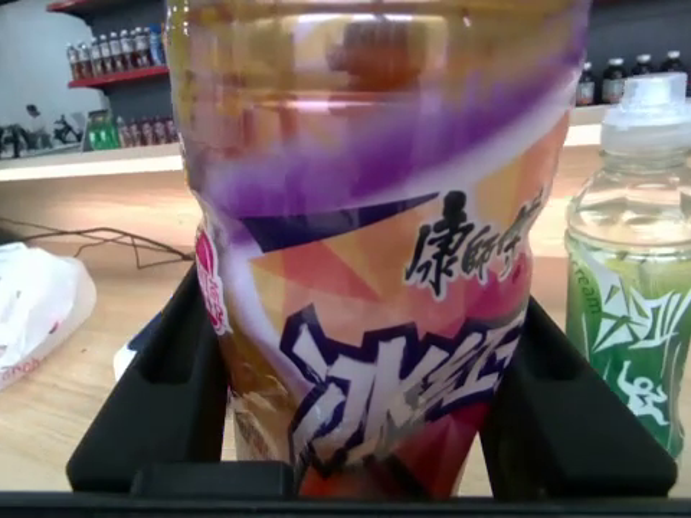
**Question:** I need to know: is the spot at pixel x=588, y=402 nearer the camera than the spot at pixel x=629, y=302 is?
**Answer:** yes

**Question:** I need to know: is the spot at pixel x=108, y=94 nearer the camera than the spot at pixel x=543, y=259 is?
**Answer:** no

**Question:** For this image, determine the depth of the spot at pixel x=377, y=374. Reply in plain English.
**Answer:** It's 7.5 cm away.

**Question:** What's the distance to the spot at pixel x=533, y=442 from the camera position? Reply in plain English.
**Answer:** 7.5 cm or so.

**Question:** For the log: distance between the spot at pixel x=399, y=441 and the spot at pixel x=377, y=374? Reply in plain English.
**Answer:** Roughly 1.6 cm in a straight line.

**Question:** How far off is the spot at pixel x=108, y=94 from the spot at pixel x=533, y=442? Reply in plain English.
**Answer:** My estimate is 279.9 cm.

